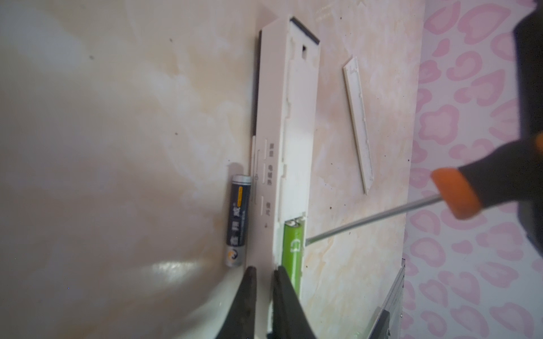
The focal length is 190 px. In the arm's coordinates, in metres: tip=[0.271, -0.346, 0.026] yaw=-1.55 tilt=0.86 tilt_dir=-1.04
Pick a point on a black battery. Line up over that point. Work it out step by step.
Black battery: pixel (237, 223)
Where the gripper would land: (262, 278)
Gap right in the image ≈ -0.005 m
Gap up in the image ≈ 0.025 m
Image right, in the arm's axes = (cos(yaw), sin(yaw)) = (cos(-1.55), sin(-1.55)) = (0.021, -1.000)
Image up, in the arm's axes = (-sin(yaw), cos(yaw)) = (1.000, 0.021)
Move = gap right × image right + gap up × image up = -0.005 × (0.021, -1.000) + 0.025 × (1.000, 0.021) = (0.025, 0.006) m
New position = tip + move = (0.271, -0.346) + (0.025, 0.006) = (0.296, -0.340) m
Distance to move = √(0.025² + 0.006²) = 0.026 m
Lined up before the move (within 0.02 m)? 0.026 ≥ 0.02, so no
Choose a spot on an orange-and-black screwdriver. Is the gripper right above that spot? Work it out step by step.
Orange-and-black screwdriver: pixel (455, 193)
Where the gripper would land: (262, 278)
Gap right in the image ≈ 0.032 m
Gap up in the image ≈ 0.044 m
Image right, in the arm's axes = (cos(yaw), sin(yaw)) = (cos(-1.55), sin(-1.55)) = (0.021, -1.000)
Image up, in the arm's axes = (-sin(yaw), cos(yaw)) = (1.000, 0.021)
Move = gap right × image right + gap up × image up = 0.032 × (0.021, -1.000) + 0.044 × (1.000, 0.021) = (0.045, -0.031) m
New position = tip + move = (0.271, -0.346) + (0.045, -0.031) = (0.316, -0.377) m
Distance to move = √(0.045² + (-0.031)²) = 0.055 m
Lined up (within 0.02 m)? 0.055 ≥ 0.02, so no
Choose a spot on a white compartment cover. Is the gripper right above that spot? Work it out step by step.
White compartment cover: pixel (358, 123)
Where the gripper would land: (262, 278)
Gap right in the image ≈ 0.160 m
Gap up in the image ≈ 0.088 m
Image right, in the arm's axes = (cos(yaw), sin(yaw)) = (cos(-1.55), sin(-1.55)) = (0.021, -1.000)
Image up, in the arm's axes = (-sin(yaw), cos(yaw)) = (1.000, 0.021)
Move = gap right × image right + gap up × image up = 0.160 × (0.021, -1.000) + 0.088 × (1.000, 0.021) = (0.091, -0.158) m
New position = tip + move = (0.271, -0.346) + (0.091, -0.158) = (0.362, -0.504) m
Distance to move = √(0.091² + (-0.158)²) = 0.182 m
Lined up (within 0.02 m)? 0.182 ≥ 0.02, so no
